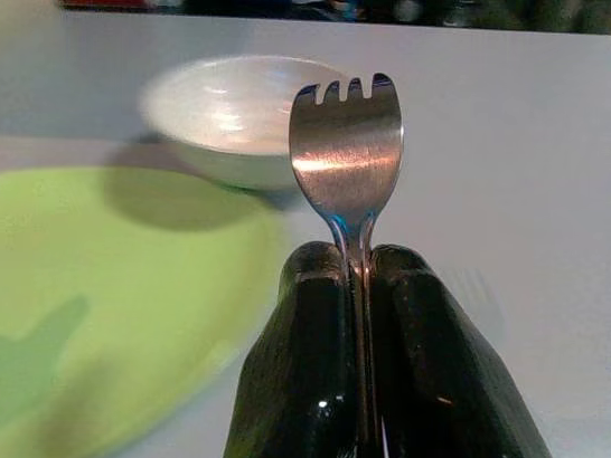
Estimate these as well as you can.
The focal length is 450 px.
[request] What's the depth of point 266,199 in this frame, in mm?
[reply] roughly 300 mm
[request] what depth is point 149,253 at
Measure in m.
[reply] roughly 0.275 m
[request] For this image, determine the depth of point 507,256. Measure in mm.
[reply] roughly 279 mm
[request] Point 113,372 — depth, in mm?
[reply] roughly 211 mm
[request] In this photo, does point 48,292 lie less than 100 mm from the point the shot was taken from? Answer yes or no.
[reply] no
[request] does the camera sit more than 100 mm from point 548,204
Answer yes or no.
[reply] yes
